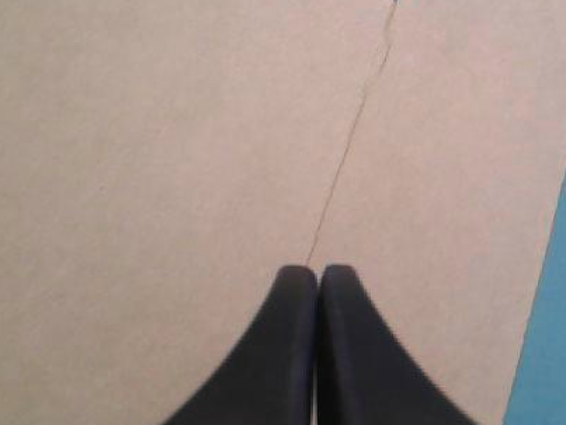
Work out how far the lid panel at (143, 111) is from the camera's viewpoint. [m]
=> around 0.331 m
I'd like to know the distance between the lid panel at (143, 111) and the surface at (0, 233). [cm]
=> around 8.4 cm
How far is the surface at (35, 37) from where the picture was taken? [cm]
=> around 33.9 cm
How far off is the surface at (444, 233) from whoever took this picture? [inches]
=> around 12.5 in
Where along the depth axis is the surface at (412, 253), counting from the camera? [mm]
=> around 316 mm
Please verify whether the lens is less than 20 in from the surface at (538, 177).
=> yes
